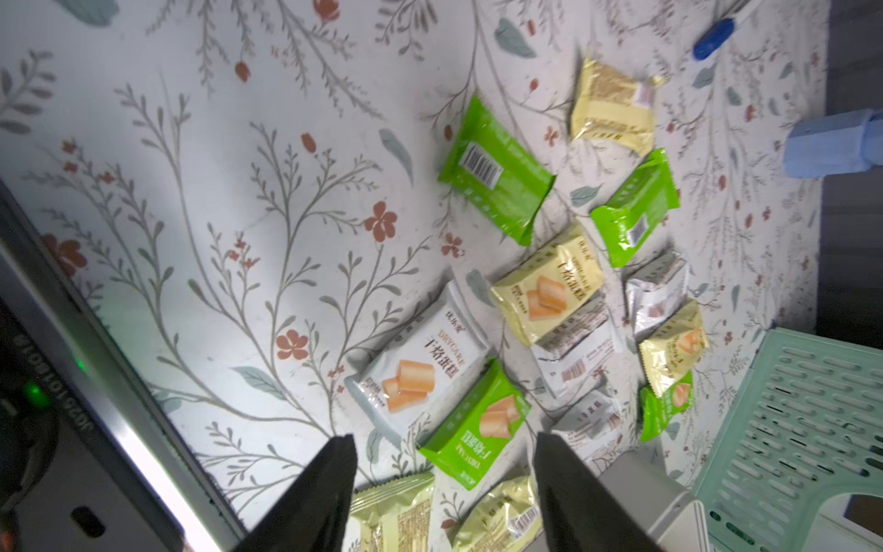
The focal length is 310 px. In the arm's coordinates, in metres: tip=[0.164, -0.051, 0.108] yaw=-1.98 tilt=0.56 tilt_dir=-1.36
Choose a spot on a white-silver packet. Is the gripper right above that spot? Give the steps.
White-silver packet: pixel (420, 368)
Going straight down, the gripper lands at: (364, 342)
Offset right in the image ≈ 0.028 m
Offset up in the image ≈ -0.014 m
Image right, in the arm's axes = (cos(yaw), sin(yaw)) = (cos(-1.98), sin(-1.98)) = (-0.398, -0.917)
Image up, in the arm's axes = (-sin(yaw), cos(yaw)) = (0.917, -0.398)
Move = offset right * image right + offset up * image up = 0.028 * (-0.398, -0.917) + (-0.014) * (0.917, -0.398) = (-0.024, -0.020) m
New position = tip + move = (0.164, -0.051) + (-0.024, -0.020) = (0.140, -0.071) m
Length of the move = sqrt((-0.024)^2 + (-0.020)^2) = 0.031 m
Lined up (within 0.02 m)? 0.031 >= 0.02, so no
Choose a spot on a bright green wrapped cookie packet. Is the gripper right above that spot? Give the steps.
Bright green wrapped cookie packet: pixel (475, 424)
Going straight down, the gripper lands at: (364, 342)
Offset right in the image ≈ 0.067 m
Offset up in the image ≈ -0.058 m
Image right, in the arm's axes = (cos(yaw), sin(yaw)) = (cos(-1.98), sin(-1.98)) = (-0.398, -0.917)
Image up, in the arm's axes = (-sin(yaw), cos(yaw)) = (0.917, -0.398)
Move = offset right * image right + offset up * image up = 0.067 * (-0.398, -0.917) + (-0.058) * (0.917, -0.398) = (-0.080, -0.038) m
New position = tip + move = (0.164, -0.051) + (-0.080, -0.038) = (0.084, -0.089) m
Length of the move = sqrt((-0.080)^2 + (-0.038)^2) = 0.089 m
Lined up (within 0.02 m)? 0.089 >= 0.02, so no
